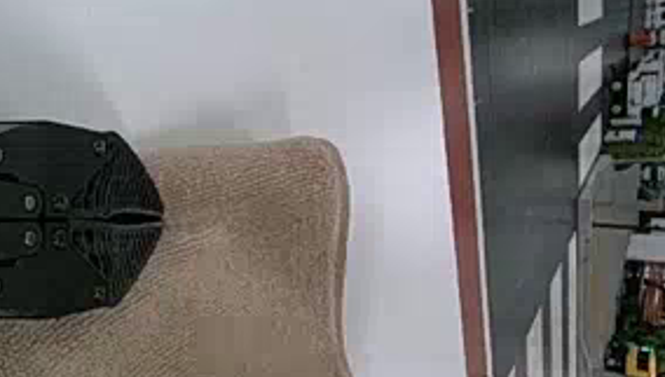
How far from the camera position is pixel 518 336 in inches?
142.86

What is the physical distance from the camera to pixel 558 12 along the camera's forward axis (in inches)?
164.69

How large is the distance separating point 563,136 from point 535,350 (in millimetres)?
1831

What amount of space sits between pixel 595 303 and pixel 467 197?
15.010 ft

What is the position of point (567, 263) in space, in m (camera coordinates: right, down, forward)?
(2.255, 0.725, 4.877)

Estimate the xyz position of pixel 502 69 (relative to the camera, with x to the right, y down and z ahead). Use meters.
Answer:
(1.011, -0.709, 3.102)

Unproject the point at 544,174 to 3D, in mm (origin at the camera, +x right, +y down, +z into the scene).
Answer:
(1640, -103, 3985)

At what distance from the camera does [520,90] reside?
3.406 meters

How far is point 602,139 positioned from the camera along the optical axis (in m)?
6.207

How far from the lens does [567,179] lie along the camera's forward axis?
471.0cm

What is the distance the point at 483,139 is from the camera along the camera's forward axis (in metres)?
2.874

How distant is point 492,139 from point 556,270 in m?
2.072

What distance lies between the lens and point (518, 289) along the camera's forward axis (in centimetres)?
357.7

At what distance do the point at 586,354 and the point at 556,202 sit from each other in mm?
2659

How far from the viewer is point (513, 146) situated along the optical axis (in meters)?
3.330

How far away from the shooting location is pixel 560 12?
4.233m
